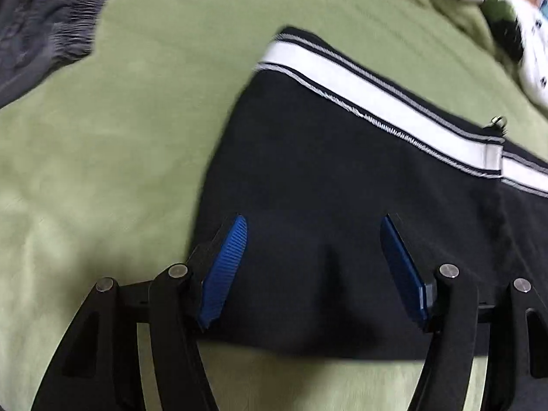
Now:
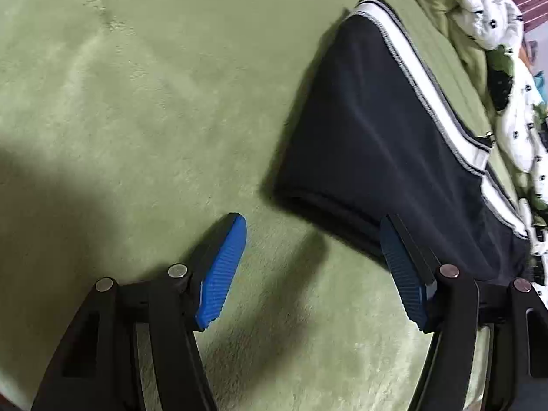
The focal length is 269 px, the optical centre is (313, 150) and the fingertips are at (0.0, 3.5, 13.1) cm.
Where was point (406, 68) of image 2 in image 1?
[344, 100]
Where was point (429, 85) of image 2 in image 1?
[390, 101]
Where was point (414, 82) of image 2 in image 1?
[362, 111]
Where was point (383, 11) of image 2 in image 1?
[296, 45]
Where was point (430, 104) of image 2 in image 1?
[397, 124]
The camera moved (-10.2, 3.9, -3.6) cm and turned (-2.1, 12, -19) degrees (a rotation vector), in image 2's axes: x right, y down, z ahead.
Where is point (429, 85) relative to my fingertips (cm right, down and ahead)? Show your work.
Same point in image 1: (390, 101)
Lens distortion: too large to triangulate
Estimated depth ≈ 27.9 cm
Right of the camera ≈ 13.2 cm
Down from the camera ≈ -7.3 cm
From the fingertips = (right, down, depth) − fingertips = (13.2, -7.3, 27.9) − (0.0, 3.5, 13.1) = (13.2, -10.8, 14.8) cm
Between the fingers? no
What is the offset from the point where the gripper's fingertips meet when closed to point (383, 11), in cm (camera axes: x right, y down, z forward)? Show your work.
Same point in image 1: (296, 45)
Lens distortion: too large to triangulate
Estimated depth ≈ 24.6 cm
Right of the camera ≈ 7.3 cm
Down from the camera ≈ -14.5 cm
From the fingertips = (right, down, depth) − fingertips = (7.3, -14.5, 24.6) − (0.0, 3.5, 13.1) = (7.3, -18.0, 11.5) cm
Between the fingers? no
